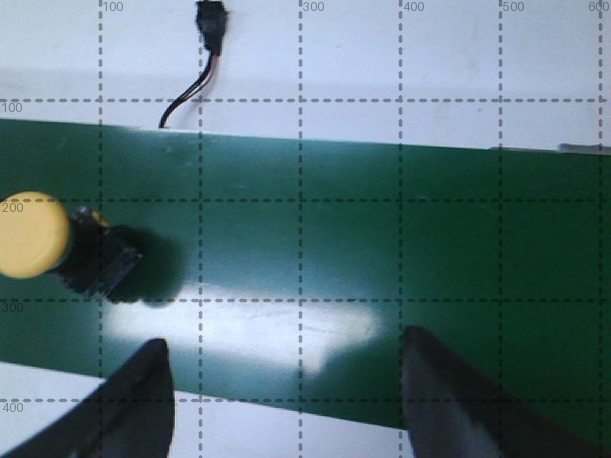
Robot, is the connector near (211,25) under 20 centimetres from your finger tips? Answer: nope
